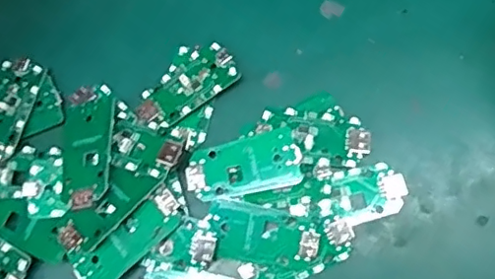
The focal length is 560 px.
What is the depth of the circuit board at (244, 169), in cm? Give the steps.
Edge pixels: (185, 177), (302, 154)
Actual span: about 6.8 cm
Span in the image = sqrt((302 - 185)^2 + (177 - 154)^2) = 119 px
Depth = focal length * actual span / span in the image = 560 * 6.8 / 119 = 32.0 cm
